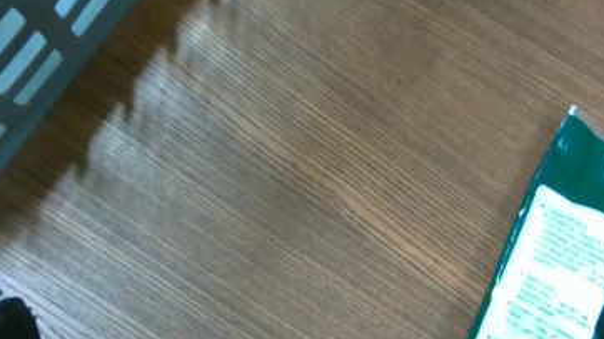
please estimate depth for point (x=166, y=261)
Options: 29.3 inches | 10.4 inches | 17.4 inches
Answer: 10.4 inches
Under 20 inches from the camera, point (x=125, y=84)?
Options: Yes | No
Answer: Yes
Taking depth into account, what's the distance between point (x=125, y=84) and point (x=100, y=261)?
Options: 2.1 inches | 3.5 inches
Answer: 3.5 inches
